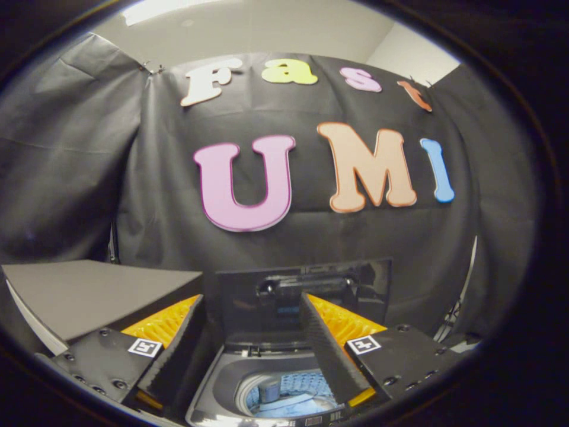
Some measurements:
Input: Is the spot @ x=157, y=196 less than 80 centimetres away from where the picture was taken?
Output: yes
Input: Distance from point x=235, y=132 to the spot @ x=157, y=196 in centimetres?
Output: ~33.6 centimetres
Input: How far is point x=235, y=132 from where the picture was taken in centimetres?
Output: 54.0 centimetres.
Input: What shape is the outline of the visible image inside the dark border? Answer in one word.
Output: Round
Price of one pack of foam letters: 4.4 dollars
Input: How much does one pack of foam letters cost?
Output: One pack of foam letters costs 4.4 dollars.
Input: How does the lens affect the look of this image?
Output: Fisheye distortion with dark corners
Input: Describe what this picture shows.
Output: A two-fingered gripper with yellow and black fingers points toward an open dark machine with a blue interior, in front of a black cloth backdrop with colourful letters reading "Fast UMI".
